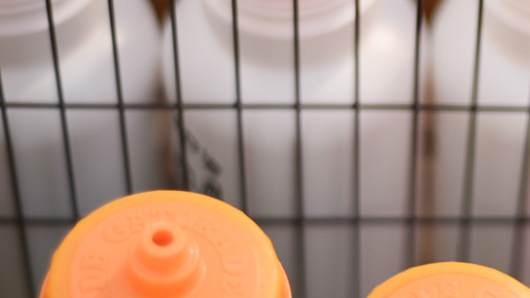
[request] How far apart, point to point, are the orange squeeze cap @ <165, 275> and the white plastic bottle @ <321, 72>?
[reply] 11.0 cm
[request] Out of the orange squeeze cap @ <165, 275> and the white plastic bottle @ <321, 72>, which is closer in?
[reply] the orange squeeze cap
[request] How far back from the lens is pixel <496, 223>?
[reply] 52.7 cm
[request] How far is pixel <320, 89> from me, looking through this camera?
[reply] 49.6 cm
[request] What's the camera depth reading for pixel <199, 175>?
[reply] 52.0 cm
[request] Where along the depth axis is pixel <411, 26>, counting from the camera?
[reply] 52.0 cm
[request] Length of the straight line joining pixel <496, 223> and pixel <199, 175>?
[reply] 9.3 cm
